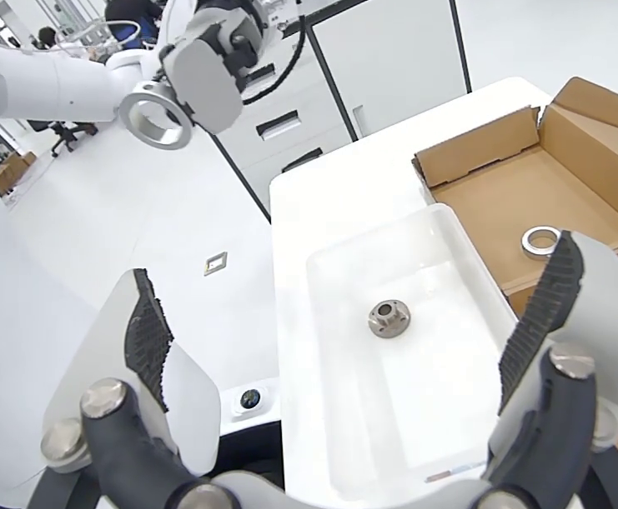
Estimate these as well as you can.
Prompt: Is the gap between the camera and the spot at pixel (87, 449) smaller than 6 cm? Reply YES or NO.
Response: NO

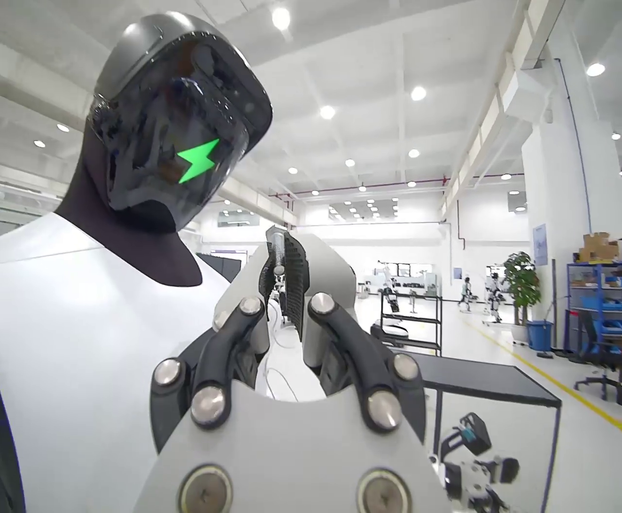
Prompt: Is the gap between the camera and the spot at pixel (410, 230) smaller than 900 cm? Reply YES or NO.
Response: YES

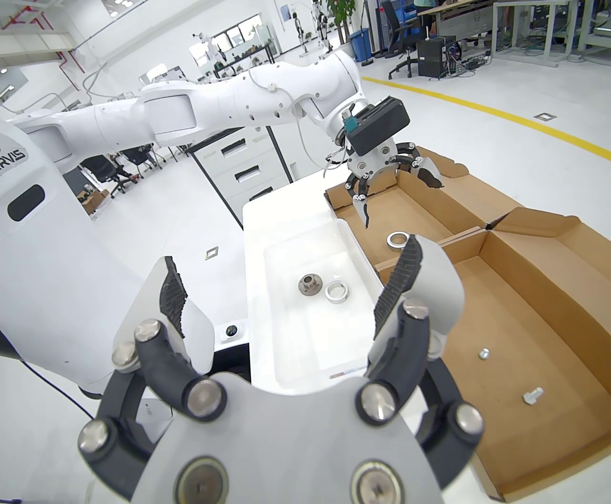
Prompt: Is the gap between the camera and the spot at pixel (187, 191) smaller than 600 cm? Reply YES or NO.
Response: YES

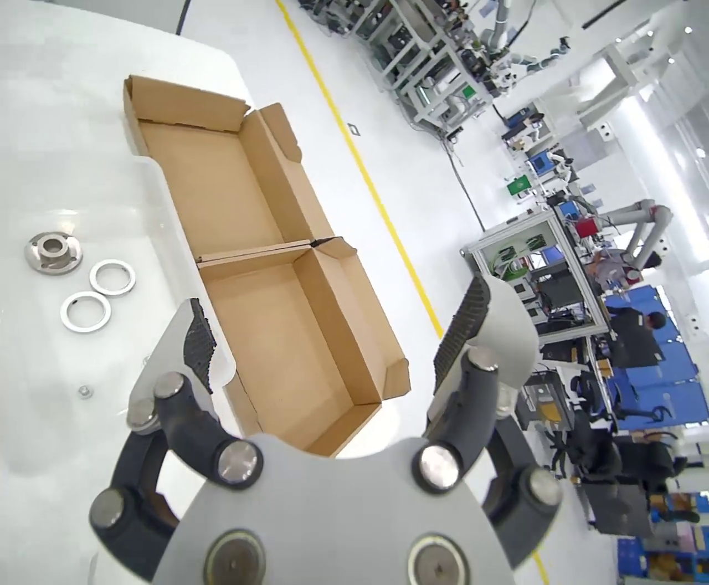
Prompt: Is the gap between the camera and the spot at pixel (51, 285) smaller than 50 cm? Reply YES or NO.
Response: YES

